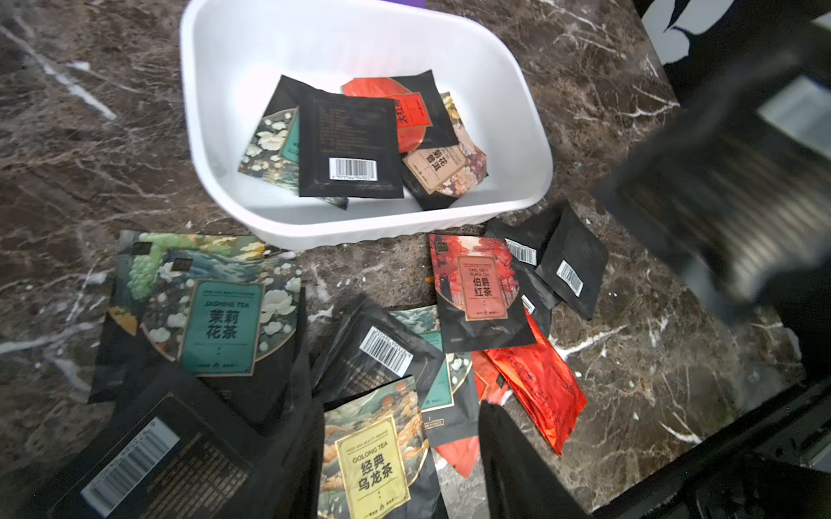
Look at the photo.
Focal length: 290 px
The separation between the fingertips and the yellow-labelled oolong tea bag at 373,463 measures eleven centimetres.
Measured from the fingertips, the white storage box at 224,99 is twenty-three centimetres away.
